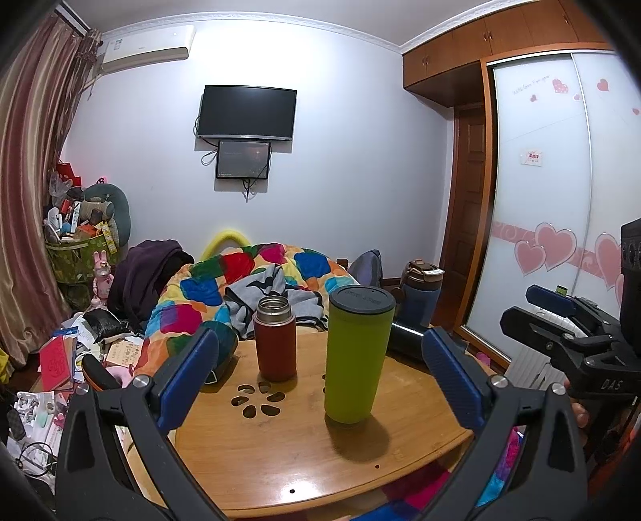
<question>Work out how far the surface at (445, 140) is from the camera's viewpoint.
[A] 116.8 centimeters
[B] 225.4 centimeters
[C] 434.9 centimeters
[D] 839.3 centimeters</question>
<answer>[B]</answer>
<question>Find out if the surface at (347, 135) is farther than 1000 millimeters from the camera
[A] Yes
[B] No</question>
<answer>[A]</answer>
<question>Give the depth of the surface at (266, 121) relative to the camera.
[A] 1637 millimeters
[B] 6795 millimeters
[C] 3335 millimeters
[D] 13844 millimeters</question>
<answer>[A]</answer>
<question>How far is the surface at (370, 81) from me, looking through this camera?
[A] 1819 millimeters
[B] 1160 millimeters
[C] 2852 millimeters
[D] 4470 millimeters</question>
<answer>[A]</answer>
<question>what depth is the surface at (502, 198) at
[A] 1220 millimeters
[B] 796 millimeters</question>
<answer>[A]</answer>
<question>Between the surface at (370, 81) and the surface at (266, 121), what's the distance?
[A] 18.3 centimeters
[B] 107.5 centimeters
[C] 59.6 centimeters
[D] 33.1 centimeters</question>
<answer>[B]</answer>
